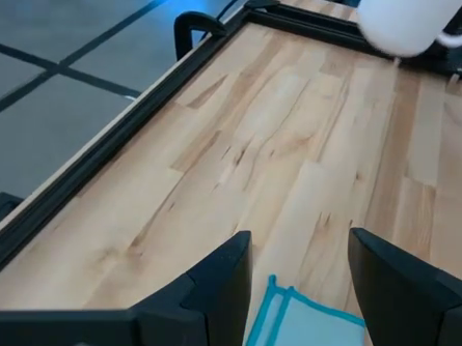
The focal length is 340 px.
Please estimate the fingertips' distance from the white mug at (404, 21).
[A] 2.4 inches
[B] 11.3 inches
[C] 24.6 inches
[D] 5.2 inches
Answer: [B]
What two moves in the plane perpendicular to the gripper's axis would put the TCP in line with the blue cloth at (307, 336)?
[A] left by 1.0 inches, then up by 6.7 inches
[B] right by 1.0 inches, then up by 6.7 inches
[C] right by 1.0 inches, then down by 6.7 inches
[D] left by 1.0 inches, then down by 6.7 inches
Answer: [C]
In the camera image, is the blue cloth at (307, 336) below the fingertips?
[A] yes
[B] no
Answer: [A]
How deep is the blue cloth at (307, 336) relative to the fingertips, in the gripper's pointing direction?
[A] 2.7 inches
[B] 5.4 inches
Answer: [B]
